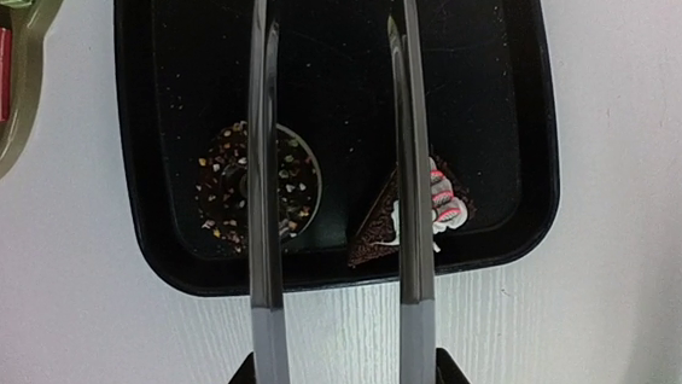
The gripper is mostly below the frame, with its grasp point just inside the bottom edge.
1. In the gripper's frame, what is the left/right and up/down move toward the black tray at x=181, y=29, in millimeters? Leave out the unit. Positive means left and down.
(99, -57)
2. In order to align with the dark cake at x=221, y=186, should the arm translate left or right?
left
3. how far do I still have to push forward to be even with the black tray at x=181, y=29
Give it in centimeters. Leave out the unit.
17.8
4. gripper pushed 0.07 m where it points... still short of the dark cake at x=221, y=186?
yep
